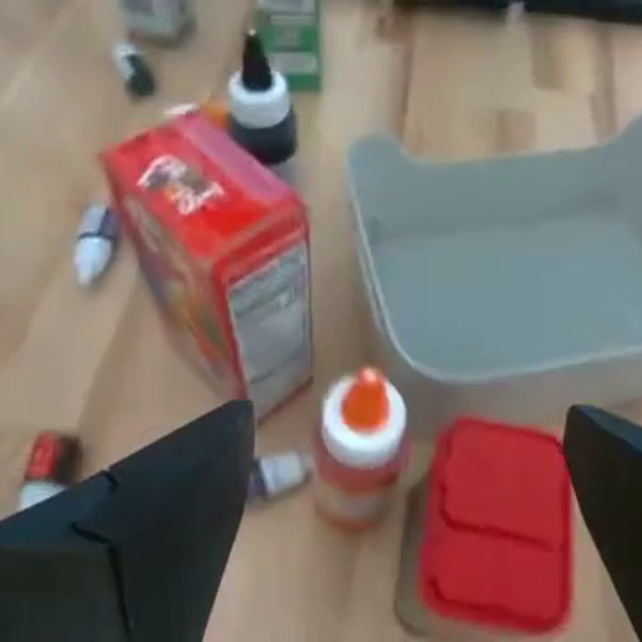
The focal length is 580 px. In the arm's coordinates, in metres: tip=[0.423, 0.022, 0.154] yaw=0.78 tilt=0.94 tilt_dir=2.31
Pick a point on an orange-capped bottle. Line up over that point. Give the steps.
Orange-capped bottle: pixel (361, 446)
Spot straight below the gripper: (369, 578)
Offset right in the picture ≈ -0.008 m
Offset up in the picture ≈ 0.023 m
Picture right, in the arm's axes = (cos(yaw), sin(yaw)) = (cos(0.78), sin(0.78)) = (0.711, 0.703)
Picture up, in the arm's axes = (-sin(yaw), cos(yaw)) = (-0.703, 0.711)
Move = offset right · picture right + offset up · picture up = -0.008 · (0.711, 0.703) + 0.023 · (-0.703, 0.711) = (-0.022, 0.011) m
Target = tip + move = (0.423, 0.022) + (-0.022, 0.011) = (0.401, 0.033) m
Distance to move = √((-0.022)² + 0.011²) = 0.025 m
Lined up before the move (within 0.02 m)? 0.025 ≥ 0.02, so no
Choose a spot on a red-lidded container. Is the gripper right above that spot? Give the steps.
Red-lidded container: pixel (487, 541)
Spot straight below the gripper: (369, 578)
Offset right in the picture ≈ 0.033 m
Offset up in the picture ≈ -0.003 m
Picture right, in the arm's axes = (cos(yaw), sin(yaw)) = (cos(0.78), sin(0.78)) = (0.711, 0.703)
Picture up, in the arm's axes = (-sin(yaw), cos(yaw)) = (-0.703, 0.711)
Move = offset right · picture right + offset up · picture up = 0.033 · (0.711, 0.703) + (-0.003) · (-0.703, 0.711) = (0.026, 0.021) m
Target = tip + move = (0.423, 0.022) + (0.026, 0.021) = (0.449, 0.043) m
Distance to move = √(0.026² + 0.021²) = 0.033 m
Lined up (within 0.02 m)? 0.033 ≥ 0.02, so no
